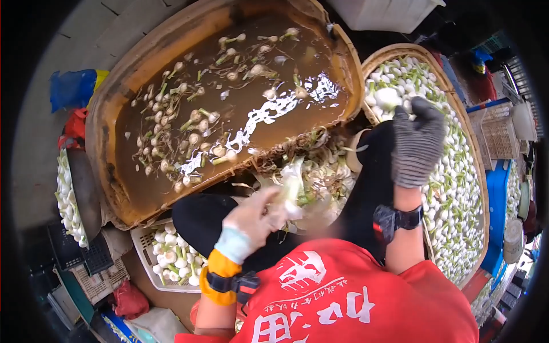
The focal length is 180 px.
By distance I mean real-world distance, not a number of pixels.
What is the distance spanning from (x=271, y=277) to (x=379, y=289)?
0.19 metres

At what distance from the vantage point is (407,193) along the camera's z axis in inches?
8.07

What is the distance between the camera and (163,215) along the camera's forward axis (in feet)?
1.90

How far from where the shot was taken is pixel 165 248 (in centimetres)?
60.7

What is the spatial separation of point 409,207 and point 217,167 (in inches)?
22.70

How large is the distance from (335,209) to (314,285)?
370mm

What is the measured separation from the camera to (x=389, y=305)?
0.507ft

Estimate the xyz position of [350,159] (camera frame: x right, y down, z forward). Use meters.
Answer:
(0.268, -0.084, 0.625)

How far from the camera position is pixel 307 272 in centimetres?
27.7

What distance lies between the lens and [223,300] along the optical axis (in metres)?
0.25

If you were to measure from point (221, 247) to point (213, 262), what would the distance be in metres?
0.03

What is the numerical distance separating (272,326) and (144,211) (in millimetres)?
768

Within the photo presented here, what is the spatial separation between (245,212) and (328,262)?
17.2cm

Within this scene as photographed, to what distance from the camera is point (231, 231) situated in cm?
27.6

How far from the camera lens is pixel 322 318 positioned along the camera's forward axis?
0.555ft

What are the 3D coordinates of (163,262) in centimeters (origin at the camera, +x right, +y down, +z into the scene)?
(-51.6, 35.8, 60.3)

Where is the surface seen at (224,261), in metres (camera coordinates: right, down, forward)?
(-0.089, 0.129, 0.254)

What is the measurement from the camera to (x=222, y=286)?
25.4 centimetres
